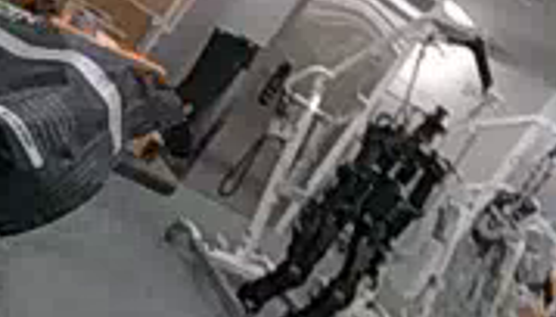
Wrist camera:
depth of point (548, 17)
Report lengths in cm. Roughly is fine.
It's roughly 558 cm from the lens.
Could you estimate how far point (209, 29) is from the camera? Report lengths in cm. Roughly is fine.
Roughly 540 cm.
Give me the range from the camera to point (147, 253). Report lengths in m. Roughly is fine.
It's roughly 3.28 m from the lens.
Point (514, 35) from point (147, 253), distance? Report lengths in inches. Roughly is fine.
About 184 in, straight-line.
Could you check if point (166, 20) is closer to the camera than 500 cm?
Yes
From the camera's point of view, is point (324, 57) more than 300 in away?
No
